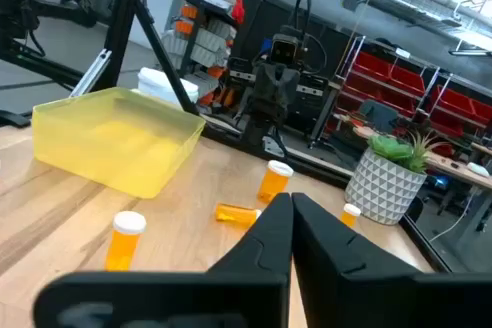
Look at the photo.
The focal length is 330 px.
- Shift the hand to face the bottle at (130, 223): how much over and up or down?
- left 12.0 centimetres / down 10.1 centimetres
